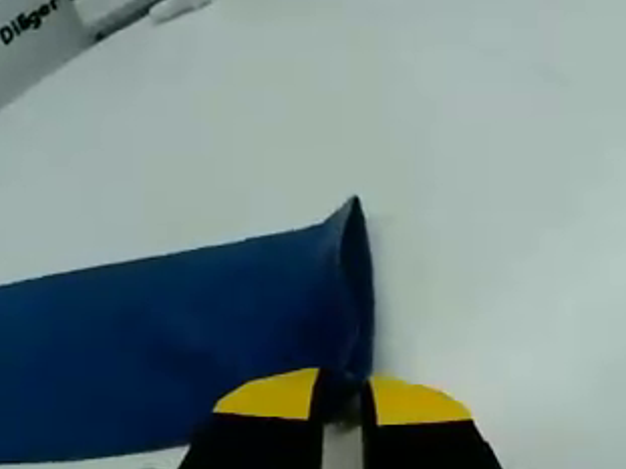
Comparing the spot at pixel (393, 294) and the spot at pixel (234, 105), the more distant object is the spot at pixel (234, 105).
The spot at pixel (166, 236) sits 9 inches from the camera.
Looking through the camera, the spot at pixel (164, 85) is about 17 inches away.
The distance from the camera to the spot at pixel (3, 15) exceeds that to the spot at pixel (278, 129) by 59 inches.
